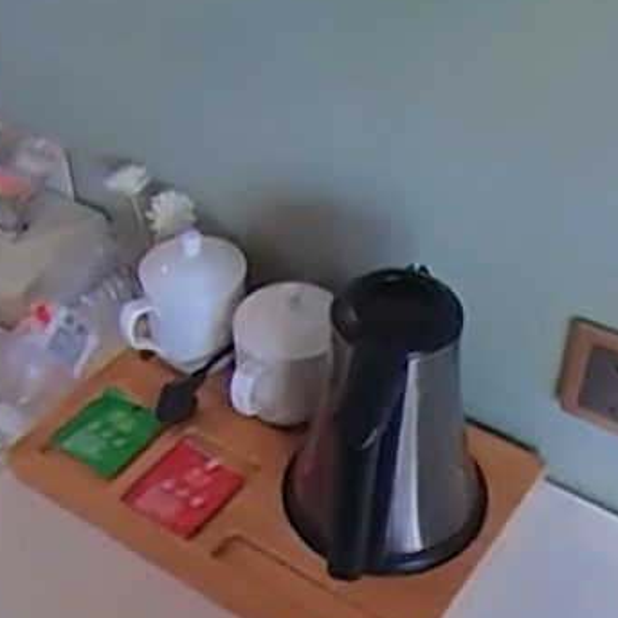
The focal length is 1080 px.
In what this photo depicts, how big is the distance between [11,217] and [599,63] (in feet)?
1.891

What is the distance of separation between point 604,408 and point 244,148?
0.610 metres

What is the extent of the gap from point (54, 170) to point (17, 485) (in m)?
0.315

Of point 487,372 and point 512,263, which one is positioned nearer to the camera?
point 512,263

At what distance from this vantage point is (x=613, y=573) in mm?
818

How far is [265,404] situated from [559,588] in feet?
0.848

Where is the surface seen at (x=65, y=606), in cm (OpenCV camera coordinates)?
(-18.0, 22.1, 79.9)

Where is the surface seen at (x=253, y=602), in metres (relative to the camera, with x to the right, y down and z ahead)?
(-0.040, 0.211, 0.776)

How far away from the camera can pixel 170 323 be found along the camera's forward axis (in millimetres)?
901

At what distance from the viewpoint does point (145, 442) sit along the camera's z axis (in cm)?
87.5

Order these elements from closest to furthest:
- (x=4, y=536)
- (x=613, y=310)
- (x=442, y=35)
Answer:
(x=442, y=35) < (x=613, y=310) < (x=4, y=536)

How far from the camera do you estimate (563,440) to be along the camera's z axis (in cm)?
84.9

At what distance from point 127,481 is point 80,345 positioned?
5.25 inches

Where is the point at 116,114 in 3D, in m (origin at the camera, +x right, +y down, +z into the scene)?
(-0.218, -0.220, 1.224)

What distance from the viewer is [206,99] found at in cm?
116.1

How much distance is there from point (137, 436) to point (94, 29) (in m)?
0.393

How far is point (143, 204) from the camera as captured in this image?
948 millimetres

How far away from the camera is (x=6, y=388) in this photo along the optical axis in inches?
34.66

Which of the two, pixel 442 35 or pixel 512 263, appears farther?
pixel 512 263

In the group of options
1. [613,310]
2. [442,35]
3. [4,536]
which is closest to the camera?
[442,35]

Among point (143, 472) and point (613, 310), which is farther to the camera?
point (143, 472)

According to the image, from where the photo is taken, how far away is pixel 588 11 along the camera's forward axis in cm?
58.9

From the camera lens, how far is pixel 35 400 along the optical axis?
88.5 centimetres
